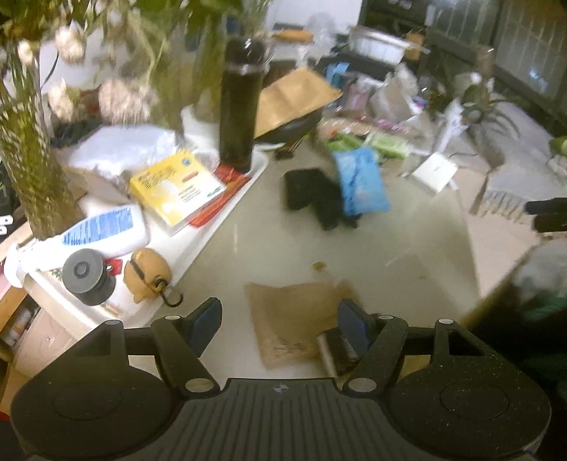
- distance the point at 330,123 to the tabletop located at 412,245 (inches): 15.2
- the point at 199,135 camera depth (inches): 21.3
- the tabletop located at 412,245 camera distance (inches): 16.8
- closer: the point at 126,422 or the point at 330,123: point at 126,422
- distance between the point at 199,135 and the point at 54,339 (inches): 18.5
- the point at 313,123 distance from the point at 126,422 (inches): 25.0
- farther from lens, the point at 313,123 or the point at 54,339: point at 313,123
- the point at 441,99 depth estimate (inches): 53.6
